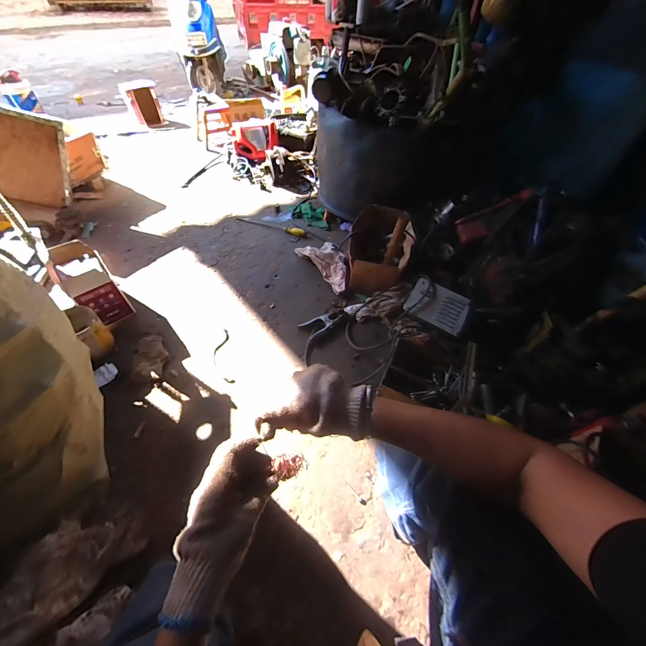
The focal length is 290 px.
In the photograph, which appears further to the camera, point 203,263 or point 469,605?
point 203,263

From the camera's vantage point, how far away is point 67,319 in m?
0.729

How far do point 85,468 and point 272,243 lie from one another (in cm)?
105.1

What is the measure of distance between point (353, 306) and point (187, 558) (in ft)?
3.052

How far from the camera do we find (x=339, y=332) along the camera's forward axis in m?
1.064

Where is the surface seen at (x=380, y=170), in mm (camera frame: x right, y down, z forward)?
(247, -653, 1259)

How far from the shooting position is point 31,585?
570 millimetres

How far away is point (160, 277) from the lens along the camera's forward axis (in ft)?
4.080

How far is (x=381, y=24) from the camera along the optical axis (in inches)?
54.20

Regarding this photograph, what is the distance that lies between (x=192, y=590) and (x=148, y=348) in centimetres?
89.5

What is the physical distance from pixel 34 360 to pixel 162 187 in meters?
1.425

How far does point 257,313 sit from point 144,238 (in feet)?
2.451

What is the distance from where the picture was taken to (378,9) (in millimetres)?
1360

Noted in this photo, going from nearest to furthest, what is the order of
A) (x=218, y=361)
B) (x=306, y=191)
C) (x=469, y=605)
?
1. (x=469, y=605)
2. (x=218, y=361)
3. (x=306, y=191)

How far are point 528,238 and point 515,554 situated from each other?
0.825 metres

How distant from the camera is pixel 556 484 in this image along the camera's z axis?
26.6cm

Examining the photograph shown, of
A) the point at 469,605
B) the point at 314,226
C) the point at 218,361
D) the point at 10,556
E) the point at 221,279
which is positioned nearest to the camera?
the point at 469,605

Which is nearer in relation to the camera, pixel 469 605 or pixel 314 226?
pixel 469 605

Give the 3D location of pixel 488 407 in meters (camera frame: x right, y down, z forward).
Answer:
(0.439, 0.225, 0.784)

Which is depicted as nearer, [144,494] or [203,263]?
[144,494]

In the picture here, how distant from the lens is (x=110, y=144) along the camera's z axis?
1896 mm

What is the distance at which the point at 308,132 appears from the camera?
71.99 inches

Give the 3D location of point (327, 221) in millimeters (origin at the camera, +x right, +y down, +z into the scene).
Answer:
(23, -493, 1437)
